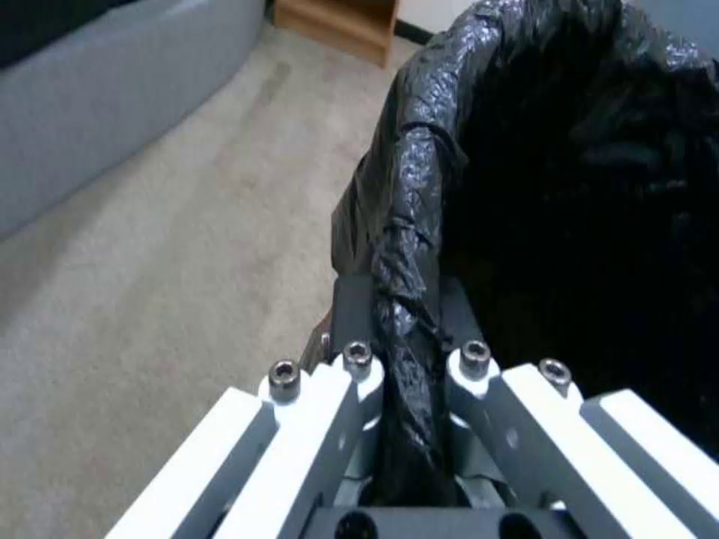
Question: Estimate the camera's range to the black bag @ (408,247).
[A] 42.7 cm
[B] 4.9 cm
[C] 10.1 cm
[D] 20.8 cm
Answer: C

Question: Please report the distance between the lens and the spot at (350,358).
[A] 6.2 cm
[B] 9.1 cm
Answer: B

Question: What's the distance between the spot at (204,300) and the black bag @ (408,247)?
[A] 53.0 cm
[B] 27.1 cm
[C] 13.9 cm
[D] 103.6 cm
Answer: A

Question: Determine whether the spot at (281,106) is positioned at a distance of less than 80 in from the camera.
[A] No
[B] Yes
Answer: B

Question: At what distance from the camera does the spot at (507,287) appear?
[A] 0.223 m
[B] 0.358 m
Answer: A

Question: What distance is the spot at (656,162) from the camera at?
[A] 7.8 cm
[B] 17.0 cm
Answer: B

